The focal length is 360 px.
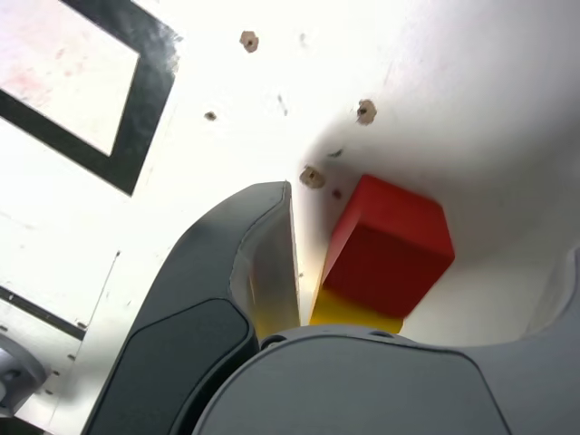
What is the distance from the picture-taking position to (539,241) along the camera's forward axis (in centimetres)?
16.2

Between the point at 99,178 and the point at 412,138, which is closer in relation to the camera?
the point at 412,138

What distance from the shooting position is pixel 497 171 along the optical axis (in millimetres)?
149

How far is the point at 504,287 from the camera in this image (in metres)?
0.180

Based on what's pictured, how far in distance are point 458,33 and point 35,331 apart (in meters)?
0.392

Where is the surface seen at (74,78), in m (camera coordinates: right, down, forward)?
(-0.103, -0.068, 0.170)

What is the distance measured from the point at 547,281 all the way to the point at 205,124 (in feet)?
0.601

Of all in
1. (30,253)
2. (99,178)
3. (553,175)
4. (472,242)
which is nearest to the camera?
(553,175)

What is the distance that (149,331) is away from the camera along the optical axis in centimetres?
7.2

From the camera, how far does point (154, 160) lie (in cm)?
18.7

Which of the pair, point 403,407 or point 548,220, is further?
point 548,220

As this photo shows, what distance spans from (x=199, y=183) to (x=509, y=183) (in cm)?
14.7

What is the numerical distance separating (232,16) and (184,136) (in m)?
0.060

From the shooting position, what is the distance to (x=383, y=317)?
0.155m

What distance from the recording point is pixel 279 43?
141 mm

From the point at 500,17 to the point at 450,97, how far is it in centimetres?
2.9

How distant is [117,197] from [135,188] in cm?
1.5

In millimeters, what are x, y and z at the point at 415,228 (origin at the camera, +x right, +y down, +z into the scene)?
(50, 4, 139)

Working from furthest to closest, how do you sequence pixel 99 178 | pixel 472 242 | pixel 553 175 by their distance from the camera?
1. pixel 99 178
2. pixel 472 242
3. pixel 553 175

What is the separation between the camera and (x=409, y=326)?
8.31 inches

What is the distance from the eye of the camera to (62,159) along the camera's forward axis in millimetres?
200

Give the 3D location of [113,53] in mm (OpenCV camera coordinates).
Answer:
(-79, -75, 159)

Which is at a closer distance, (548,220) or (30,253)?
(548,220)
